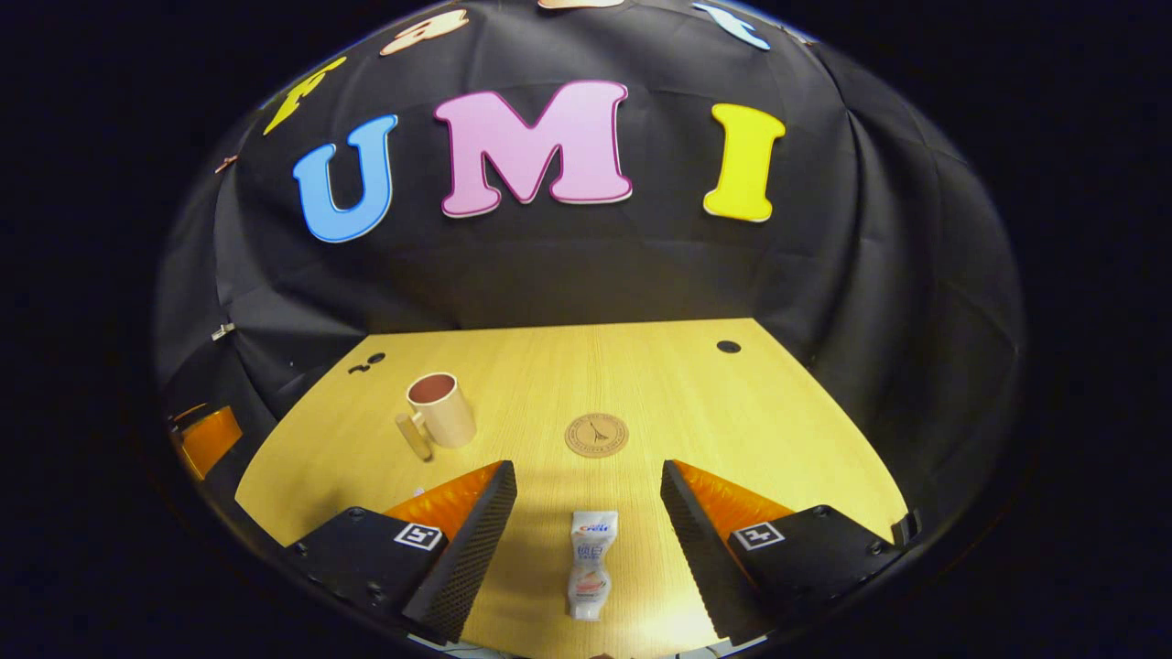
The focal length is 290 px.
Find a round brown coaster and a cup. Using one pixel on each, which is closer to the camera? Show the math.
Round brown coaster: pixel (596, 434), depth ≈ 37.7 cm
Cup: pixel (439, 412), depth ≈ 31.7 cm
Depths: 31.7 < 37.7
Answer: cup
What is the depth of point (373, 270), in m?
0.54
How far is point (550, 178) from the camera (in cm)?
44.4
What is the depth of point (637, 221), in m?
0.50
